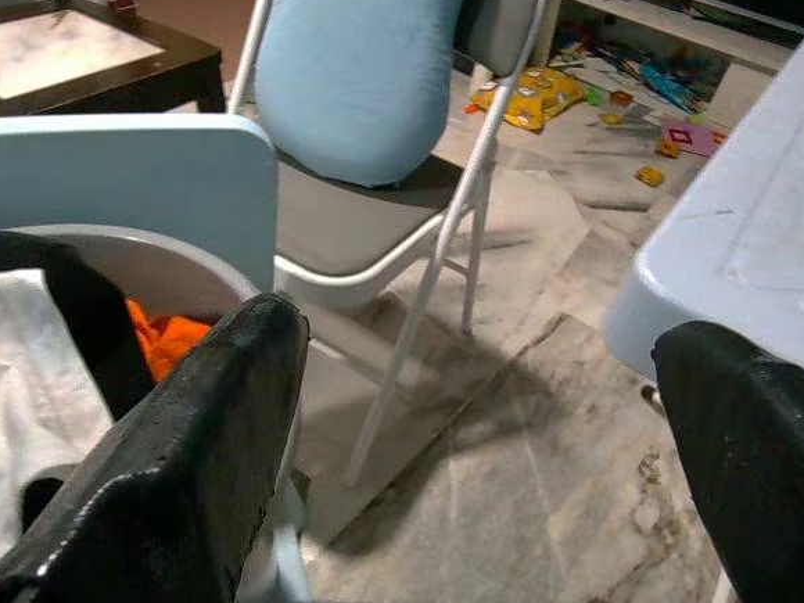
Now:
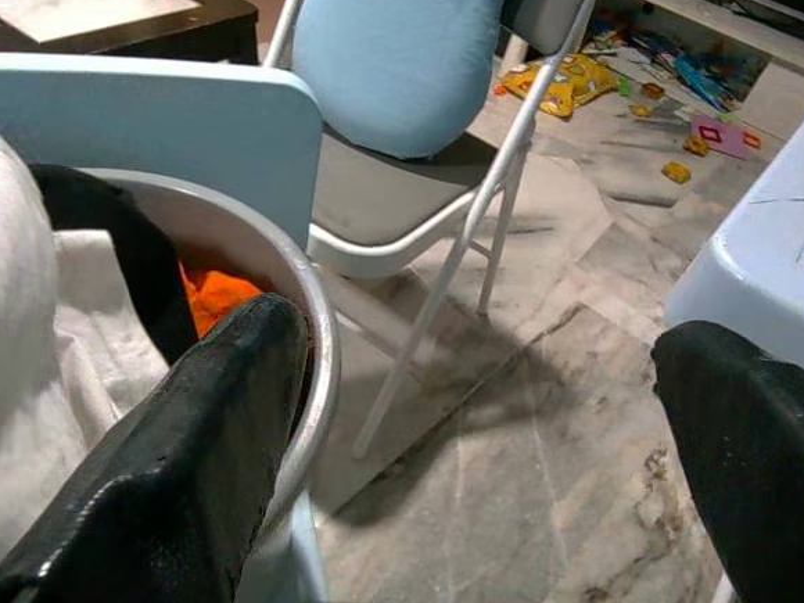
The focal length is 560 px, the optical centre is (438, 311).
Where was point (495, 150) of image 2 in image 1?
[461, 171]
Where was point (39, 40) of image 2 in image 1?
[5, 97]
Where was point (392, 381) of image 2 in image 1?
[379, 405]
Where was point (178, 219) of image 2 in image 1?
[137, 269]
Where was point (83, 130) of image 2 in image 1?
[39, 189]
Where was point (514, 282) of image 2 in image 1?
[496, 297]
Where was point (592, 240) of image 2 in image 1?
[571, 249]
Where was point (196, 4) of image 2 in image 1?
[160, 50]
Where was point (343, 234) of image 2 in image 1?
[313, 266]
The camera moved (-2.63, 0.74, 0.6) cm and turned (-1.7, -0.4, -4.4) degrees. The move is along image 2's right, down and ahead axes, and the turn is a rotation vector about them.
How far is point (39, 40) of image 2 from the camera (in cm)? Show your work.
In image 1: (5, 97)
Lens distortion: small
Without the rotation = (5, 97) rotated by (1.7, 0.4, 4.4) degrees = (24, 46)
Shift in x = 24 - 39 = -15 px
Pixels from centre = 24 - 438 = -414 px
Depth = (focal length * move right - pixels from centre * move ahead) / shift = (560 * (-2.63) - (-414) * 0.6) / (-15) = (-1472.8 - (-248.4)) / (-15) = -1224.4 / (-15) = 81.6 cm
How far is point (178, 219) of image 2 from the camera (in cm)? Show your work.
In image 1: (137, 269)
Lens distortion: small
Without the rotation = (137, 269) rotated by (1.7, 0.4, 4.4) degrees = (146, 230)
Shift in x = 146 - 178 = -32 px
Pixels from centre = 146 - 438 = -292 px
Depth = (focal length * move right - pixels from centre * move ahead) / shift = (560 * (-2.63) - (-292) * 0.6) / (-32) = (-1472.8 - (-175.2)) / (-32) = -1297.6 / (-32) = 40.5 cm
